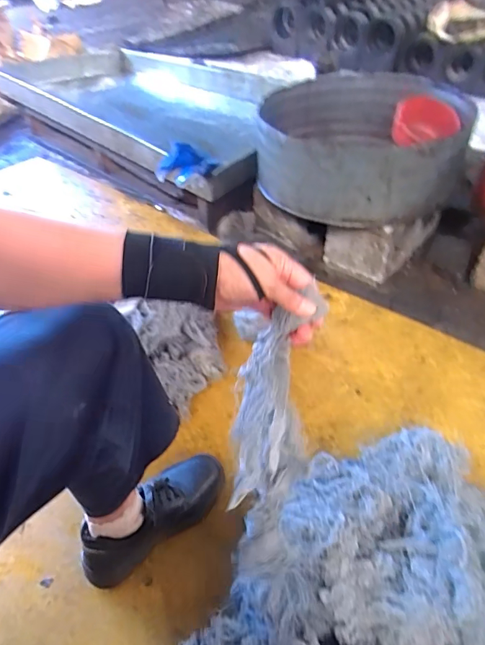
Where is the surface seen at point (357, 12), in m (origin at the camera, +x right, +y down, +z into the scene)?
(0.613, -1.652, 2.298)

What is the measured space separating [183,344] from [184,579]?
1.452ft

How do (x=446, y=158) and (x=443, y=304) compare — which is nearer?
(x=446, y=158)

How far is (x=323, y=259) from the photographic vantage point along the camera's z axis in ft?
4.06

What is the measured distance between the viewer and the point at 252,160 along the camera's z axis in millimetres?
1303

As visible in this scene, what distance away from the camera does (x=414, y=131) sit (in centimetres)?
117.9

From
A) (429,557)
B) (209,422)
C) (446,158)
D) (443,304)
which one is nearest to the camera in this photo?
(429,557)

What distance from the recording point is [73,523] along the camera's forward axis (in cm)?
73.4

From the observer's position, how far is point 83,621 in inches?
25.57

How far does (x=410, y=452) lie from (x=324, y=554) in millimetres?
247

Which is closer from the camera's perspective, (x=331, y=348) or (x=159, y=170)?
(x=331, y=348)

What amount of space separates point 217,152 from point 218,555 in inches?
51.17

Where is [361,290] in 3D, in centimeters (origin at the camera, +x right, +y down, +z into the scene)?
(32.5, -8.7, 117.9)

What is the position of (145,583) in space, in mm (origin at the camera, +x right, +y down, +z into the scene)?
(-155, 418, 689)

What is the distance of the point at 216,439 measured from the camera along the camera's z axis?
862mm

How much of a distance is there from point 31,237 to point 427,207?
93.4 cm

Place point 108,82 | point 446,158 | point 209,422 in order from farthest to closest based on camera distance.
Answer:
point 108,82 > point 446,158 > point 209,422

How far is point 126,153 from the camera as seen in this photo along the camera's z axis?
4.902 feet

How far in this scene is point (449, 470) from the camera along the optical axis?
0.72m

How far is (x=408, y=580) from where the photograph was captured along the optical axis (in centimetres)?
61.5

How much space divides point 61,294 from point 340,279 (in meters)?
0.94

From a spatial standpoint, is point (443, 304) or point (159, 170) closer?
point (443, 304)

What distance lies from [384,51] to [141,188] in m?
1.62
